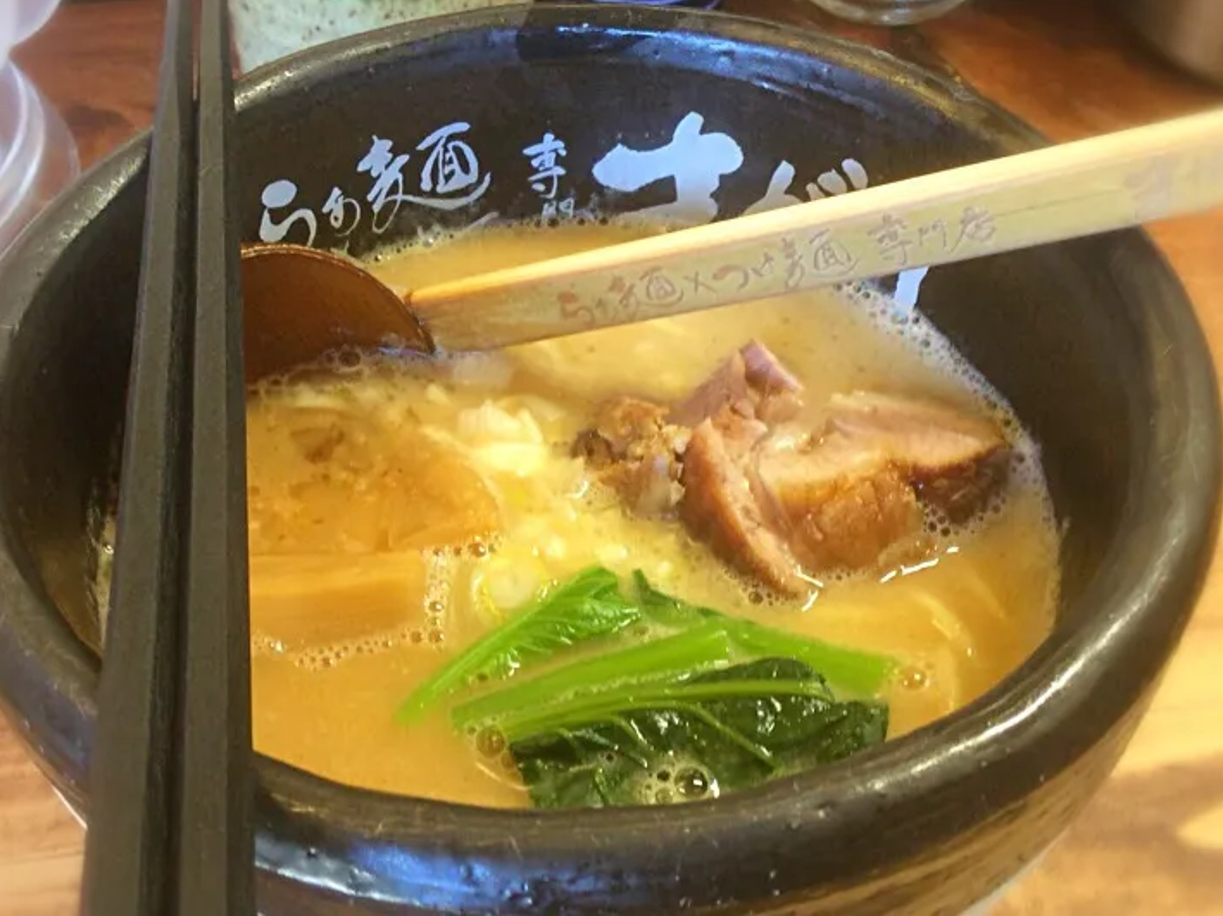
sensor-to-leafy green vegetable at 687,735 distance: 0.339 meters
